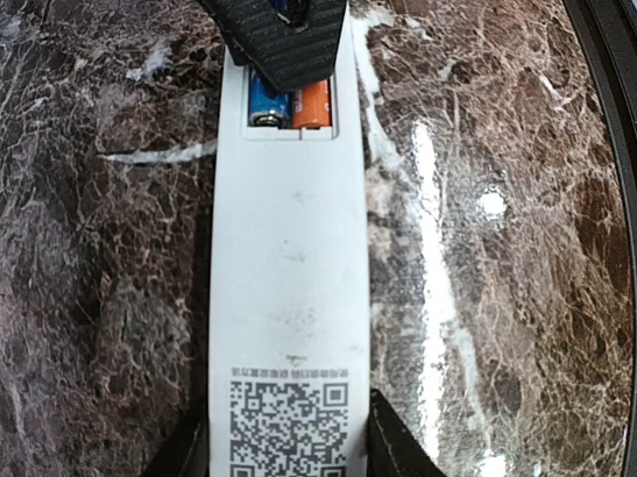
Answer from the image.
fingertip-to-orange battery at pixel (313, 99) displacement: Right: 0.2 inches, up: 2.8 inches, forward: 1.4 inches.
Euclidean distance to the blue battery at pixel (269, 107) from fingertips: 3.0 inches.
